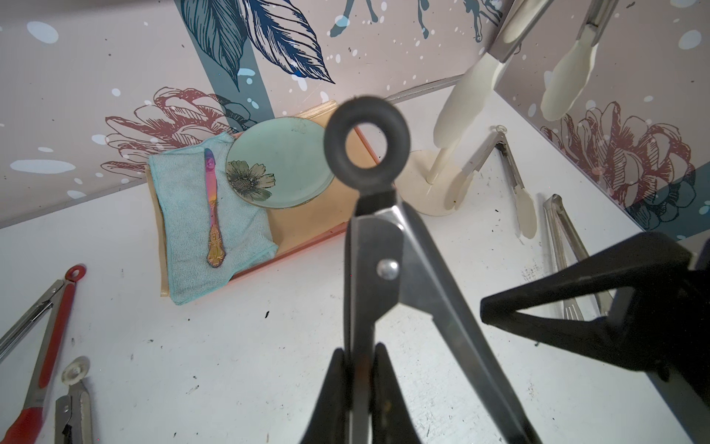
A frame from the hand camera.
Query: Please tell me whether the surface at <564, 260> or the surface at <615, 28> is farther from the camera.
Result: The surface at <615, 28>.
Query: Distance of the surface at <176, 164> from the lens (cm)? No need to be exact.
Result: I'd estimate 43 centimetres.
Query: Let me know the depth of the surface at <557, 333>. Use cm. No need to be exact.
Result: 12 centimetres.
